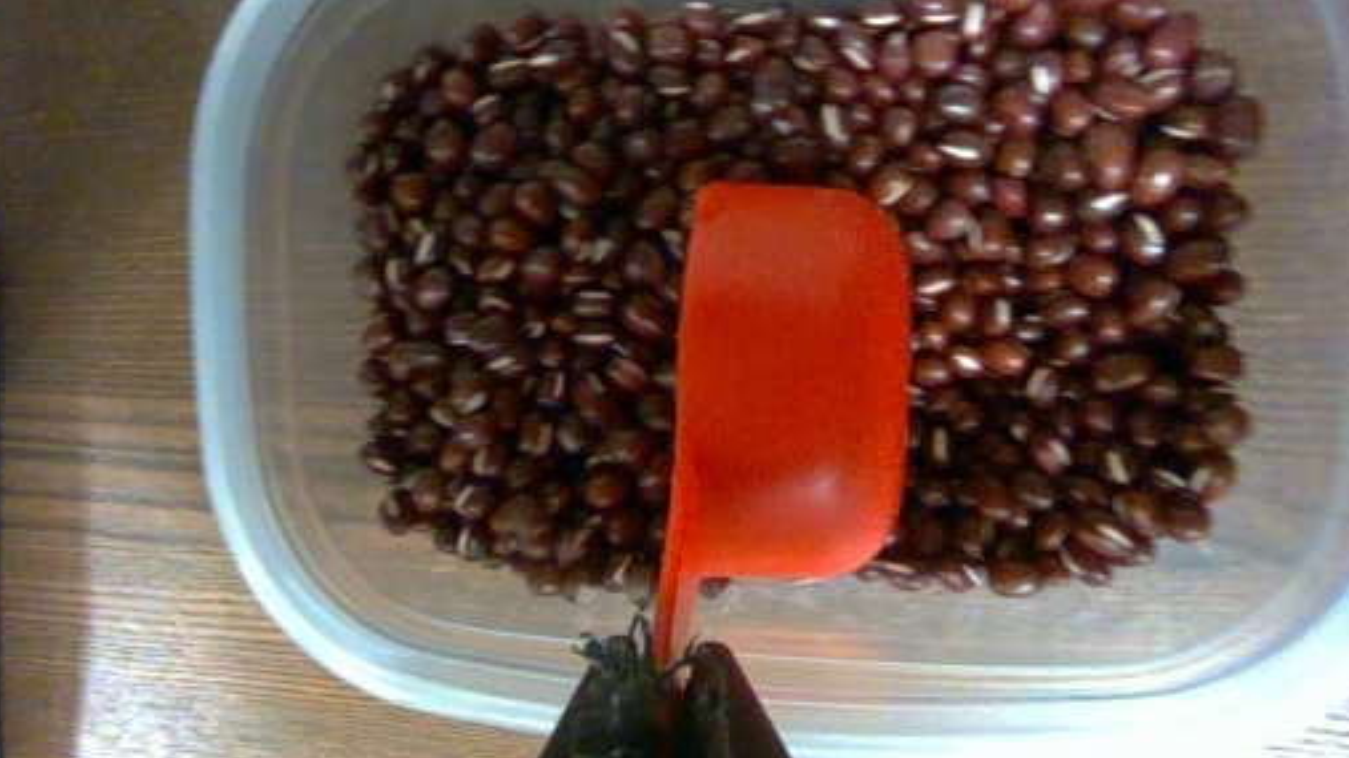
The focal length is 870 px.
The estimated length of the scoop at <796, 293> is 5.0 centimetres.
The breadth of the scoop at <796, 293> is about 2.9 centimetres.
